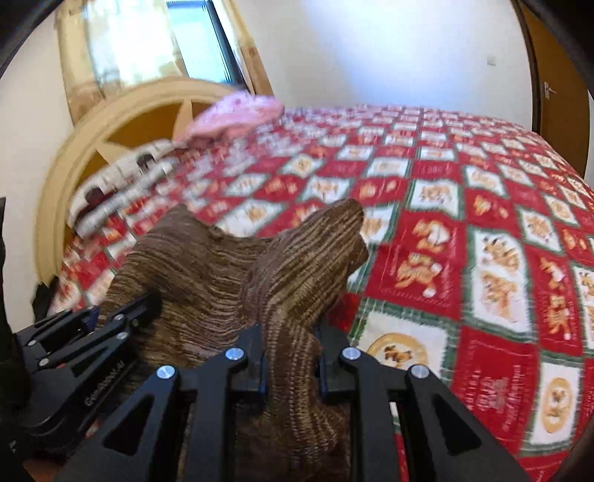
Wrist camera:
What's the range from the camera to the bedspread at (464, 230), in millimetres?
222 mm.

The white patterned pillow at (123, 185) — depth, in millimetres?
704 mm.

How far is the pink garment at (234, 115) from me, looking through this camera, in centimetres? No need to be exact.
103 cm.

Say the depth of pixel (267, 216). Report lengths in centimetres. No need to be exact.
37 cm.

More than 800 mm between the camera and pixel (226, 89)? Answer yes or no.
Yes.

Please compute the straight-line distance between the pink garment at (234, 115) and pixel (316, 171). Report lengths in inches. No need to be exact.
35 in.

